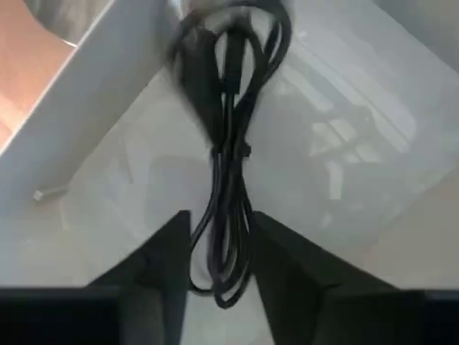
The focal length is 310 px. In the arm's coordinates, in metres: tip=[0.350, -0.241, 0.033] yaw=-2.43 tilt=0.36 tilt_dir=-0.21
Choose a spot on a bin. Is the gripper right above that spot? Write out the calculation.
Bin: pixel (80, 114)
Where the gripper would land: (232, 208)
Error right in the picture ≈ -0.057 m
Error up in the picture ≈ 0.040 m
Picture right, in the arm's axes = (cos(yaw), sin(yaw)) = (cos(-2.43), sin(-2.43)) = (-0.757, -0.653)
Picture up, in the arm's axes = (-sin(yaw), cos(yaw)) = (0.653, -0.757)
Move = error right · picture right + error up · picture up = -0.057 · (-0.757, -0.653) + 0.040 · (0.653, -0.757) = (0.069, 0.007) m
Goal = tip + move = (0.350, -0.241) + (0.069, 0.007) = (0.419, -0.234) m
Length of the move = √(0.069² + 0.007²) = 0.069 m
Lined up (within 0.02 m)? 0.069 ≥ 0.02, so no
